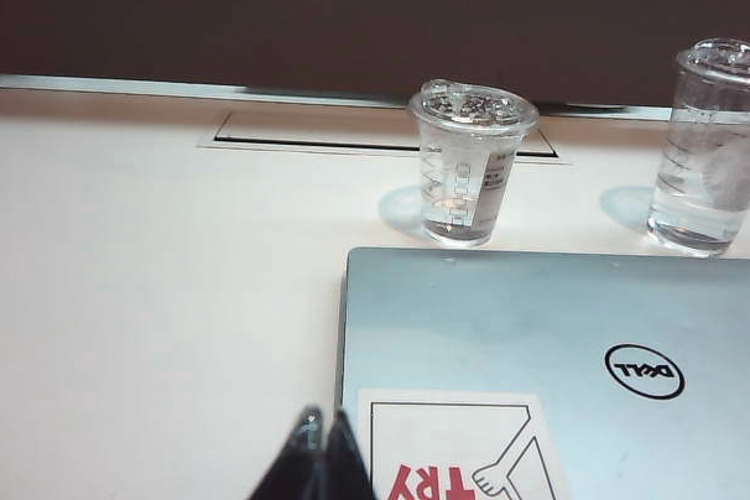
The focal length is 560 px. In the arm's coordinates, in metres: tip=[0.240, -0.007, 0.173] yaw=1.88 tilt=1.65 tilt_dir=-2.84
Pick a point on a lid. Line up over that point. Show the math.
Lid: pixel (449, 104)
Spot straight below the gripper: below the image
Gap right in the image ≈ 0.059 m
Gap up in the image ≈ 0.337 m
Image right, in the arm's axes = (cos(yaw), sin(yaw)) = (cos(1.88), sin(1.88)) = (-0.304, 0.953)
Image up, in the arm's axes = (-sin(yaw), cos(yaw)) = (-0.953, -0.304)
Move = gap right * image right + gap up * image up = 0.059 * (-0.304, 0.953) + 0.337 * (-0.953, -0.304) = (-0.339, -0.046) m
Target = tip + move = (0.240, -0.007) + (-0.339, -0.046) = (-0.099, -0.053) m
Length of the move = sqrt((-0.339)^2 + (-0.046)^2) = 0.342 m
Lined up already (within 0.02 m)? 0.342 >= 0.02, so no
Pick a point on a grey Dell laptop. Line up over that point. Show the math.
Grey Dell laptop: pixel (639, 350)
Spot straight below the gripper: below the image
Gap right in the image ≈ 0.159 m
Gap up in the image ≈ 0.186 m
Image right, in the arm's axes = (cos(yaw), sin(yaw)) = (cos(1.88), sin(1.88)) = (-0.304, 0.953)
Image up, in the arm's axes = (-sin(yaw), cos(yaw)) = (-0.953, -0.304)
Move = gap right * image right + gap up * image up = 0.159 * (-0.304, 0.953) + 0.186 * (-0.953, -0.304) = (-0.226, 0.095) m
Target = tip + move = (0.240, -0.007) + (-0.226, 0.095) = (0.014, 0.088) m
Length of the move = sqrt((-0.226)^2 + 0.095^2) = 0.245 m
Lined up already (within 0.02 m)? 0.245 >= 0.02, so no
